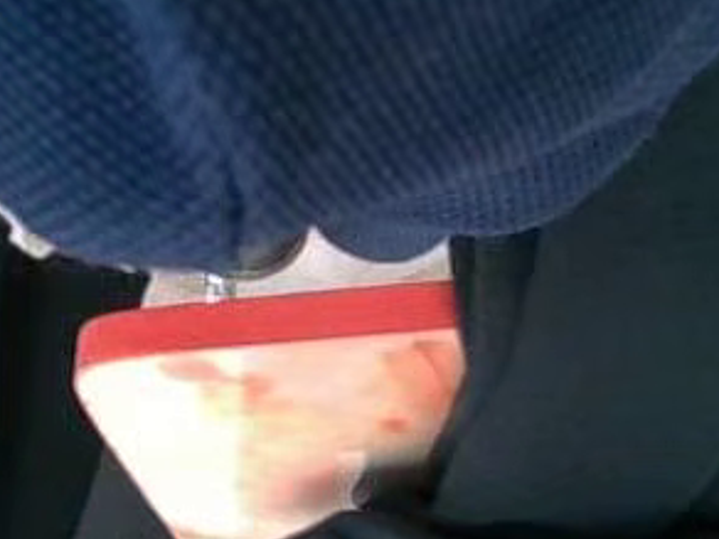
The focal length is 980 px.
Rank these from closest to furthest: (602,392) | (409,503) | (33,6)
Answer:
(33,6) → (602,392) → (409,503)

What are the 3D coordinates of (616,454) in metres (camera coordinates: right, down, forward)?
(0.062, 0.045, 0.238)

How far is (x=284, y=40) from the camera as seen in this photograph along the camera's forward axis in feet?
0.257

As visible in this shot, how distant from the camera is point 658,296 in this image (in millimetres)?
220

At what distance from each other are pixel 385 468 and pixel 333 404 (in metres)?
0.047

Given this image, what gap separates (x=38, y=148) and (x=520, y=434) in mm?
181

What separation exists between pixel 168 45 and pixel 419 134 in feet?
0.092

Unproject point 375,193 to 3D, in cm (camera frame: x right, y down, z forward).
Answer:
(0.1, -0.7, 9.8)

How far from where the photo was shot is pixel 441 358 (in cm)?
26.6

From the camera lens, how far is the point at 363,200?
0.097 m

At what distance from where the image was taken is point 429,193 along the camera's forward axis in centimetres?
10.6

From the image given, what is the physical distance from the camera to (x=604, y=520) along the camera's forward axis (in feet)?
0.834

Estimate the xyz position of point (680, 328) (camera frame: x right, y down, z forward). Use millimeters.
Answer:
(71, 13, 220)

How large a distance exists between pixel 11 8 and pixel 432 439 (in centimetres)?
24.1

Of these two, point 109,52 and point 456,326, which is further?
point 456,326

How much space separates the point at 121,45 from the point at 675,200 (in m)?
0.163

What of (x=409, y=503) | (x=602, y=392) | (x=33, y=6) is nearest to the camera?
(x=33, y=6)

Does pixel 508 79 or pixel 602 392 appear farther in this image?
pixel 602 392

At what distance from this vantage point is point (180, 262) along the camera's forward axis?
0.331 feet

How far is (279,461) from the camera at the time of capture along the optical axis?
322 millimetres

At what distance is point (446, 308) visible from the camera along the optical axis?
25.8 centimetres

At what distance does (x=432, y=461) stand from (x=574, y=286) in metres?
0.100

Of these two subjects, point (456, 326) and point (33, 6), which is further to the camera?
point (456, 326)
